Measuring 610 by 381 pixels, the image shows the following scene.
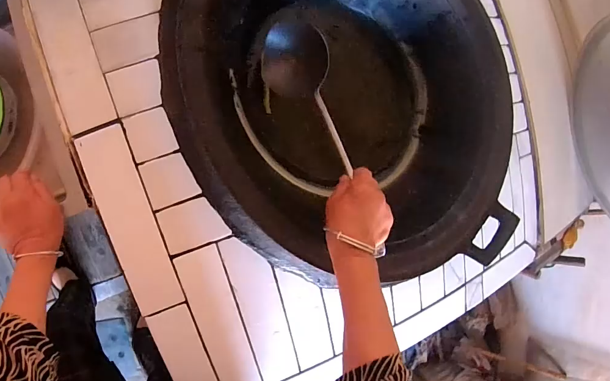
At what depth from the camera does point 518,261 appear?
29.99 inches

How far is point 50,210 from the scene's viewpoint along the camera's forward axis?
35.0 centimetres

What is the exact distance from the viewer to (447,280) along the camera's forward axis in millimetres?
646

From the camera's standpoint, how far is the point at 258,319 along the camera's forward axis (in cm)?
48.9

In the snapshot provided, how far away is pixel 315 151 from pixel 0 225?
517 mm

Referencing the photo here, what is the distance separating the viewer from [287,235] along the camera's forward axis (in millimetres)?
459

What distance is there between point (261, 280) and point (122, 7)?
0.397m

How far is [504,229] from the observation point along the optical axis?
0.597 metres

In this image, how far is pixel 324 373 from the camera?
0.537 meters

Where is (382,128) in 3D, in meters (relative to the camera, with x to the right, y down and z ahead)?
(0.158, -0.125, 0.740)

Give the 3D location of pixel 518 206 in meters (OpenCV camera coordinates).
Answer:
(0.481, 0.011, 0.745)

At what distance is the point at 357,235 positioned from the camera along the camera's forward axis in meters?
0.417

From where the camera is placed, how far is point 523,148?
747 millimetres

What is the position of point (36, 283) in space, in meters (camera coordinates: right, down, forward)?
(-0.278, 0.091, 0.313)

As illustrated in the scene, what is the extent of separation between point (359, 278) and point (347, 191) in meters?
0.100
